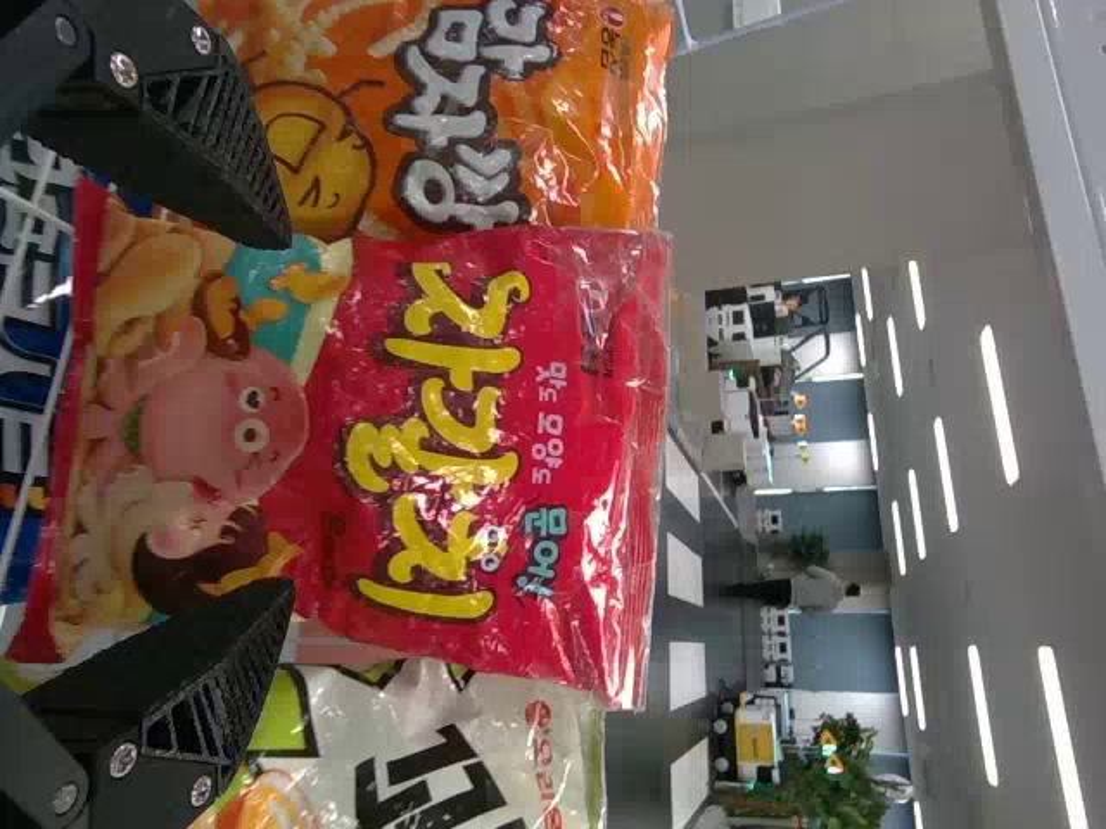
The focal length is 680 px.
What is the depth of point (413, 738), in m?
0.23
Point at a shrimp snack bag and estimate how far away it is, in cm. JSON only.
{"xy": [408, 427], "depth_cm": 22.1}
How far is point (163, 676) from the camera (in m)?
0.12
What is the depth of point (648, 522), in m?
0.25
